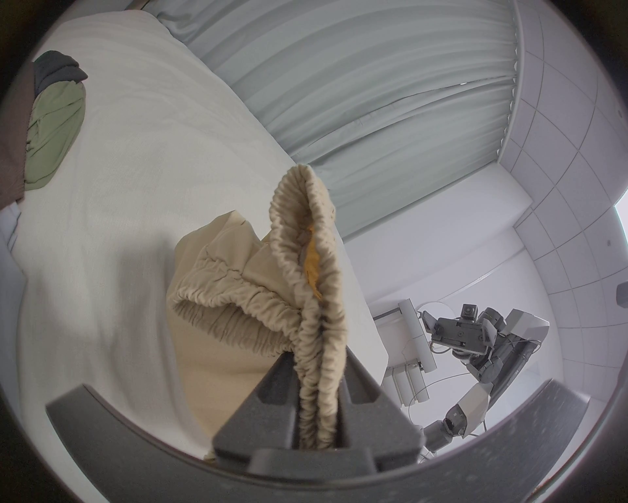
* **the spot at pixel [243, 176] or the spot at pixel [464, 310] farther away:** the spot at pixel [243, 176]
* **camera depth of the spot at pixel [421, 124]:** 3.4 ft
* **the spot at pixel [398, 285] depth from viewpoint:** 6.9 ft
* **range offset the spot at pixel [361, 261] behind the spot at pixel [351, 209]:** 1.3 ft
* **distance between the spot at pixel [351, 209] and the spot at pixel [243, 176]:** 5.2 ft
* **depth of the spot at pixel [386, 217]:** 6.9 ft
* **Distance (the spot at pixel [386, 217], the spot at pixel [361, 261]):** 2.2 ft
